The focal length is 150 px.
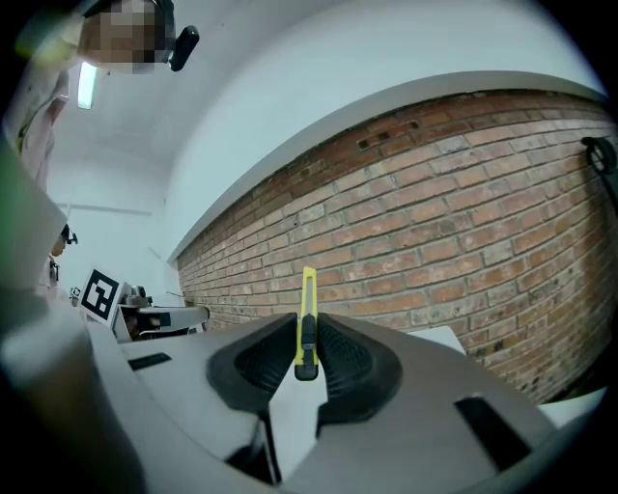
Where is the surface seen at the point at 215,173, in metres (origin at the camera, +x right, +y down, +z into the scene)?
(-0.518, -0.389, 0.663)

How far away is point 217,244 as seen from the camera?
0.878m

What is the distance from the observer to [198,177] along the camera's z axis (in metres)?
0.814

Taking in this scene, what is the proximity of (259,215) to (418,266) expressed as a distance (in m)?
0.666

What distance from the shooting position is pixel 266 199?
0.646 metres

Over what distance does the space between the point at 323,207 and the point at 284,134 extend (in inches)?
11.53

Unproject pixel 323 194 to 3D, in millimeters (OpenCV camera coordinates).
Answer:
(46, -179, 502)

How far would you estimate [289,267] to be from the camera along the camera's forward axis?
570 millimetres

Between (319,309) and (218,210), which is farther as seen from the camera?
(218,210)

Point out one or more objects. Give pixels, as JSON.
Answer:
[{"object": "yellow utility knife", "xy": [306, 313]}]

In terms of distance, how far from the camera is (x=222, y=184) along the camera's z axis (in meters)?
0.611

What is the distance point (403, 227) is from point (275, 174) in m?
0.566

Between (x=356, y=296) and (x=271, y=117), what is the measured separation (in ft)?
2.441

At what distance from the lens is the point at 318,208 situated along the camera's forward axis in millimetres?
513

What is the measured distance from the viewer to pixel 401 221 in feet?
1.237

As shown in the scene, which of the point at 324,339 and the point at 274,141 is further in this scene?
the point at 274,141

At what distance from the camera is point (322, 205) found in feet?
1.660
